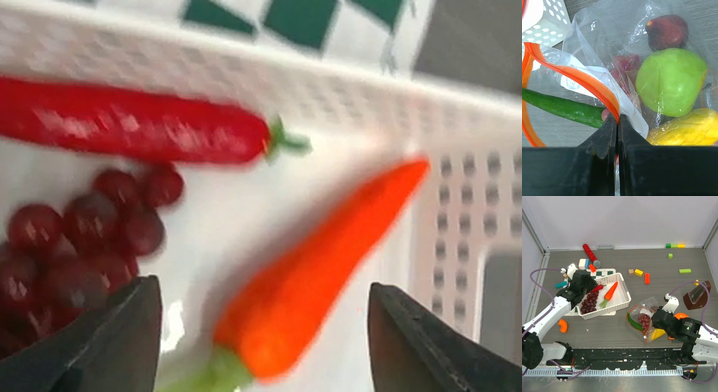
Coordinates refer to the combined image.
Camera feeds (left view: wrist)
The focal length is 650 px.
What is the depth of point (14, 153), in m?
0.26
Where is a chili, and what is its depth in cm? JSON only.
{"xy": [72, 120], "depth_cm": 25.3}
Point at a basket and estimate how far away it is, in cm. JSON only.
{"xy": [479, 122], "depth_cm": 30.2}
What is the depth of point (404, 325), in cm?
11.3
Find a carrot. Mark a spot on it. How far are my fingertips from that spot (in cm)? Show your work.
Where the fingertips would meet: pixel (259, 293), depth ~ 14.9 cm
Carrot: pixel (320, 257), depth ~ 29.9 cm
Ahead = object depth - fingertip depth = 29.9 - 14.9 = 15.0 cm
Right of the fingertips ~ 2.5 cm
Down from the fingertips ~ 0.2 cm
Straight-line distance = sqrt(ahead**2 + right**2 + down**2) = sqrt(15.0**2 + 2.5**2 + 0.2**2) = 15.2 cm
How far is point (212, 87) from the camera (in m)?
0.27
